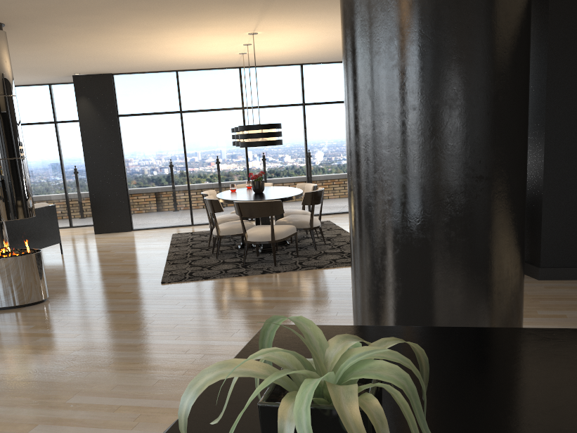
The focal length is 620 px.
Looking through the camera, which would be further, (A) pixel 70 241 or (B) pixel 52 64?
(A) pixel 70 241

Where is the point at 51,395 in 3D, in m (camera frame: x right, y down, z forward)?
(-1.54, 1.16, 3.94)

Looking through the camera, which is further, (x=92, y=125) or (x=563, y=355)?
(x=92, y=125)

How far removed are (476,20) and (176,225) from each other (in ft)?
31.3

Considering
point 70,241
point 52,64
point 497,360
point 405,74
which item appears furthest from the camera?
point 70,241

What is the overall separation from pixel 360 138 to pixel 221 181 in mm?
9173

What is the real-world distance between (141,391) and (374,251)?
2.15 metres

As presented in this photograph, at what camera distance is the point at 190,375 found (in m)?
4.13

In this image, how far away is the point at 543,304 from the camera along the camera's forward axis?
206 inches

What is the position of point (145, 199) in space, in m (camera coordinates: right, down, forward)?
(-2.59, -0.30, 11.38)

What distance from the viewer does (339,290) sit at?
6.14m

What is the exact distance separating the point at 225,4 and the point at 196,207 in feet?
19.5

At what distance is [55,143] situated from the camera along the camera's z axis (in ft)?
40.0

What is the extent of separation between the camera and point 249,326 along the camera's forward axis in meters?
5.15

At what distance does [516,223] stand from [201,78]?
930 centimetres

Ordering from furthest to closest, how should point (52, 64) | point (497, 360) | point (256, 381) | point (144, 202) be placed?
point (144, 202) > point (52, 64) > point (497, 360) > point (256, 381)

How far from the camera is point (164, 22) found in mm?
6616

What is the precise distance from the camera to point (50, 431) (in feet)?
11.2

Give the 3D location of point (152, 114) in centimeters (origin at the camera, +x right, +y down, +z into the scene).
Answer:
(-238, -178, 1117)

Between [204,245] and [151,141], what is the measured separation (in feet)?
9.79

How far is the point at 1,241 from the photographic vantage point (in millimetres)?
6329

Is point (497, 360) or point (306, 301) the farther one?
point (306, 301)

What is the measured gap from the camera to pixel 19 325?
222 inches
